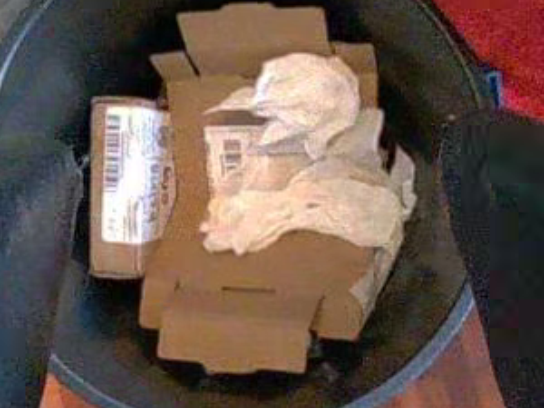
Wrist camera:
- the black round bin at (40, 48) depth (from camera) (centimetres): 45
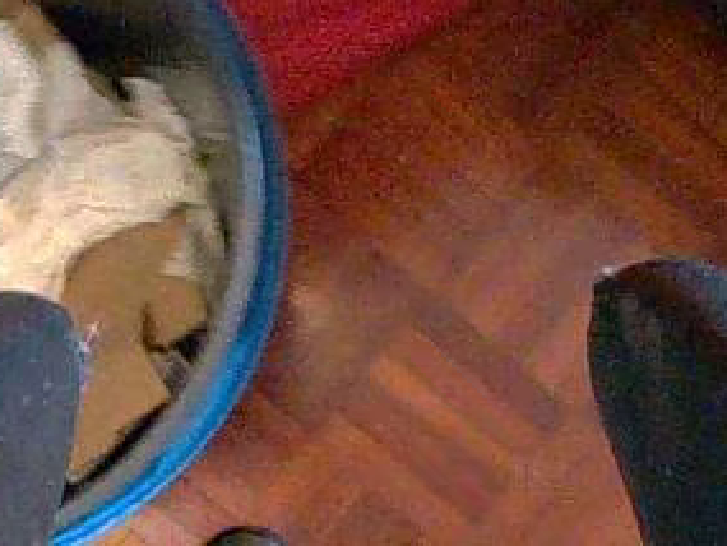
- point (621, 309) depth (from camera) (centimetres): 10
